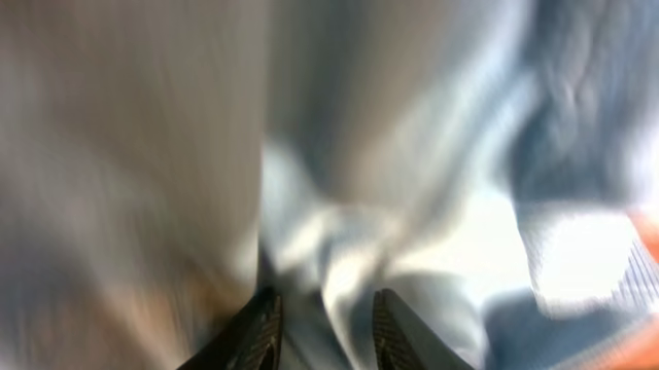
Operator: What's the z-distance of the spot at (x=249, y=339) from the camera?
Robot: 6.4 cm
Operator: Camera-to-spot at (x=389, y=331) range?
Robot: 7.6 cm
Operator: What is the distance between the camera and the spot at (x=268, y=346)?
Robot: 8.1 cm
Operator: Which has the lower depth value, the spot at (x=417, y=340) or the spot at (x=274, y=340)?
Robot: the spot at (x=417, y=340)
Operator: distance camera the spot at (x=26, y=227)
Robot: 6.7 cm
